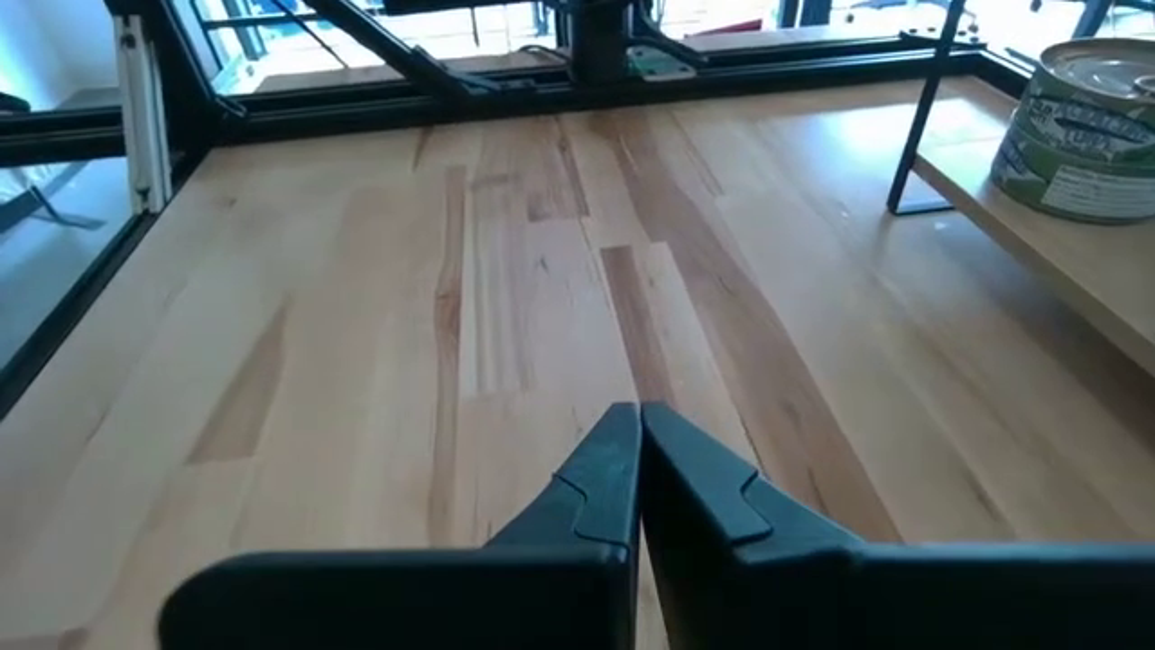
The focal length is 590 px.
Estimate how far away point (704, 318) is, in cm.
32.6
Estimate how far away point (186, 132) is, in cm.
48.8
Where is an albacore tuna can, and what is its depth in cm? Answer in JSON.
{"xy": [1072, 168], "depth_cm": 29.0}
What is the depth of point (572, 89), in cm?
52.9
